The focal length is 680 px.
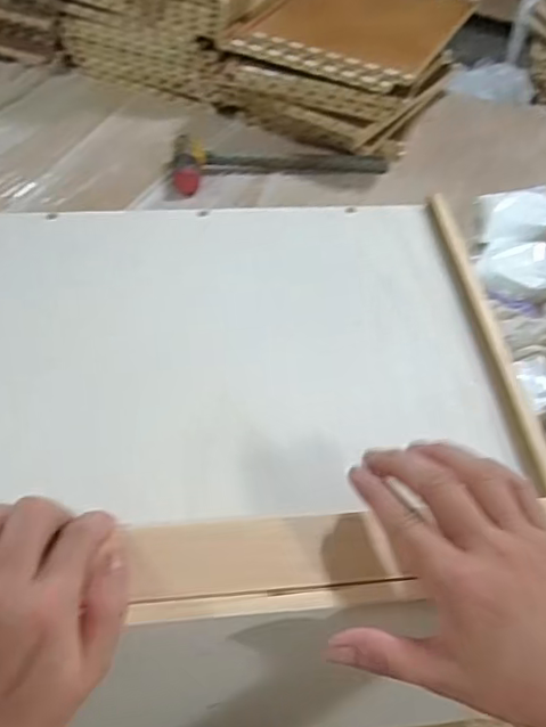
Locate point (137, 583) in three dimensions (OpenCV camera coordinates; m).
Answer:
(-0.067, 0.109, 0.329)

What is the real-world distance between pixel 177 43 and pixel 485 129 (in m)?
0.513

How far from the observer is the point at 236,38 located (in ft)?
3.425

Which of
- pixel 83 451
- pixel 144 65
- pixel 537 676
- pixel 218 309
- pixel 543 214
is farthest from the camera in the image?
pixel 144 65

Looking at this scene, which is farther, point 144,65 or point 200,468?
point 144,65

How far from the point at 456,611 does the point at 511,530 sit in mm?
46

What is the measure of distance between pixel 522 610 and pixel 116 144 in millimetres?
968

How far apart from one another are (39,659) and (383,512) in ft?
0.555

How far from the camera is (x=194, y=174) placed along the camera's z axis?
39.67 inches

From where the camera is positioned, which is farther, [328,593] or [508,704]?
[328,593]

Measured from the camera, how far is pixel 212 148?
106.2 centimetres

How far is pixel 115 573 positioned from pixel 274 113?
916 millimetres

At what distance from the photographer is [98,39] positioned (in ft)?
3.767

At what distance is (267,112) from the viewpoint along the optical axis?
3.620 ft

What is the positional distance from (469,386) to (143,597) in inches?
9.65

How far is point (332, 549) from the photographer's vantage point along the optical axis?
34.6 cm

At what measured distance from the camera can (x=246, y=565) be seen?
1.122 ft

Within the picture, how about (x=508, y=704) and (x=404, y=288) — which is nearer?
(x=508, y=704)

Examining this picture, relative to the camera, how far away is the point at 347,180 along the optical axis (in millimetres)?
1087

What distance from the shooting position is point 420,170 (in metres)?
1.071

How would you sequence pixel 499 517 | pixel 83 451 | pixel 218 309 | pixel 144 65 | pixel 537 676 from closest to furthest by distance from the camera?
pixel 537 676 → pixel 499 517 → pixel 83 451 → pixel 218 309 → pixel 144 65

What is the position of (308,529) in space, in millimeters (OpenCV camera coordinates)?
(19, 89, 358)

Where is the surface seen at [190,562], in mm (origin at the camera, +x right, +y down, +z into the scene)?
(-42, 102, 342)
